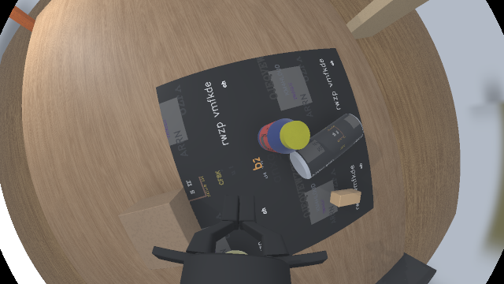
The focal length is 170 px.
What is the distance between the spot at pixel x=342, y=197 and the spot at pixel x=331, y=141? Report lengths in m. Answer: 0.111
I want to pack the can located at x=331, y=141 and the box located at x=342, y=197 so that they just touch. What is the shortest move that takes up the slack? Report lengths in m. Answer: 0.066
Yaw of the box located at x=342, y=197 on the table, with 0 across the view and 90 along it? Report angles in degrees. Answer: 2
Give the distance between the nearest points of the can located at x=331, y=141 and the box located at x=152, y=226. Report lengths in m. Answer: 0.178
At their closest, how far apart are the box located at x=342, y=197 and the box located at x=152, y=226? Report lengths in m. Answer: 0.241
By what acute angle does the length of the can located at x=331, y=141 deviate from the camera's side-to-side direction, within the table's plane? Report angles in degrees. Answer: 30
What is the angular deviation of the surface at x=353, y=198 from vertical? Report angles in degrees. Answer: 89
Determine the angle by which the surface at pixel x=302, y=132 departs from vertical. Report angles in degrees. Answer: 90
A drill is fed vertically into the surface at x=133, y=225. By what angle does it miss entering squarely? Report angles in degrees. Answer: 0
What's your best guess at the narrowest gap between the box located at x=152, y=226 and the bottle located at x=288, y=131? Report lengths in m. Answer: 0.143
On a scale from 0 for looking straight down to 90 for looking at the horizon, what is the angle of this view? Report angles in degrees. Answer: 9
